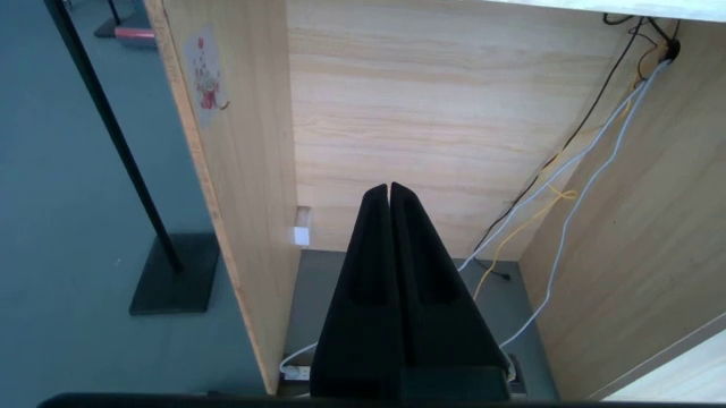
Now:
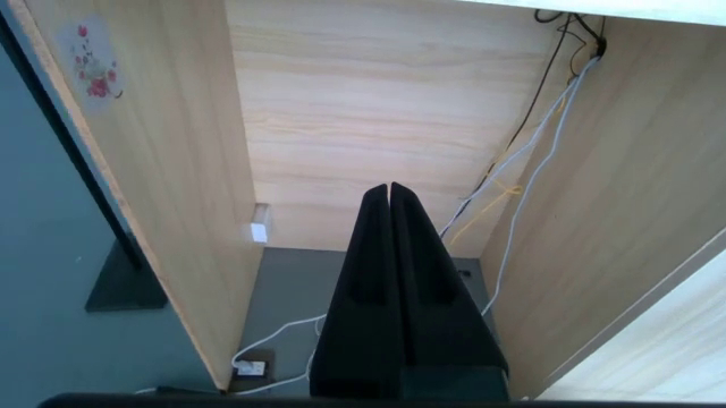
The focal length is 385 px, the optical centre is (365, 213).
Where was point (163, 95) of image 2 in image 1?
[246, 103]
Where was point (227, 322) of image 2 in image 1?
[276, 327]
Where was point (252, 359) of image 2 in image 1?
[298, 364]
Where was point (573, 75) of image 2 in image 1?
[640, 78]
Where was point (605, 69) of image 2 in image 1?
[678, 73]
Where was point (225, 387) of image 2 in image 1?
[274, 392]
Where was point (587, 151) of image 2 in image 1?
[654, 157]
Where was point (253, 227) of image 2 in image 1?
[296, 230]
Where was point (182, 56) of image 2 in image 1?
[258, 61]
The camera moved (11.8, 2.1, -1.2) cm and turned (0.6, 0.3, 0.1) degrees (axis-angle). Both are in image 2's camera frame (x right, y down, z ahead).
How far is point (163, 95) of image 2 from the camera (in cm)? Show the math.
Same point in image 1: (246, 103)
Lens distortion: small
Corrected for the turn = (246, 103) rotated by (-0.6, -0.3, -0.1) degrees = (244, 107)
Shift in x = 244 - 163 = 81 px
Pixels from centre = 244 - 365 = -121 px
Depth = (focal length * move right - pixels from centre * move ahead) / shift = (385 * 11.8 - (-121) * (-1.2)) / 81 = (4543 - 145.2) / 81 = 4397.8 / 81 = 54.3 cm
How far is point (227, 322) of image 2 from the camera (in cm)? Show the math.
Same point in image 1: (276, 327)
Lens distortion: small
Corrected for the turn = (276, 327) rotated by (-0.6, -0.3, -0.1) degrees = (274, 332)
Shift in x = 274 - 227 = 47 px
Pixels from centre = 274 - 365 = -91 px
Depth = (focal length * move right - pixels from centre * move ahead) / shift = (385 * 11.8 - (-91) * (-1.2)) / 47 = (4543 - 109.2) / 47 = 4433.8 / 47 = 94.3 cm
